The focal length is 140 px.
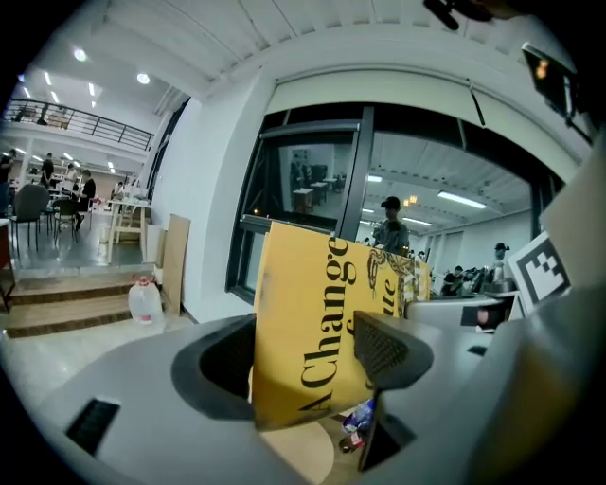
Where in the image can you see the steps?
(57, 305)

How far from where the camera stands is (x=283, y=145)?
1011mm

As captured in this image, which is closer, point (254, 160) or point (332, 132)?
point (332, 132)

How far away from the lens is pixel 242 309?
3.432ft

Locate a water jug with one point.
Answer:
(145, 301)

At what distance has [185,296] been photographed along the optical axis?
1124 millimetres

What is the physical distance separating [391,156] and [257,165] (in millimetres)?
2521

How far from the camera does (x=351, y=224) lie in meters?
0.76

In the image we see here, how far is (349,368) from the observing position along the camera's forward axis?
0.10 metres

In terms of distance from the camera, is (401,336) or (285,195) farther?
(285,195)

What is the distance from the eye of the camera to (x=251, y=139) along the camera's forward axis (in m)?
1.01

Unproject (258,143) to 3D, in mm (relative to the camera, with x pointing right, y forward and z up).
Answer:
(-390, 1064, 892)

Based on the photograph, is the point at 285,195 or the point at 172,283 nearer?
the point at 285,195

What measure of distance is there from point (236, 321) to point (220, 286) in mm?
1303

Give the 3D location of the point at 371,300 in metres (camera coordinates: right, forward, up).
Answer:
(0.063, 0.120, -0.052)

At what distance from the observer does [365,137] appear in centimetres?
71.6

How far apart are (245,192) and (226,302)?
943 mm

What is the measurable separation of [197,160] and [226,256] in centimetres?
96.9

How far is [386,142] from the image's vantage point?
1.85 metres
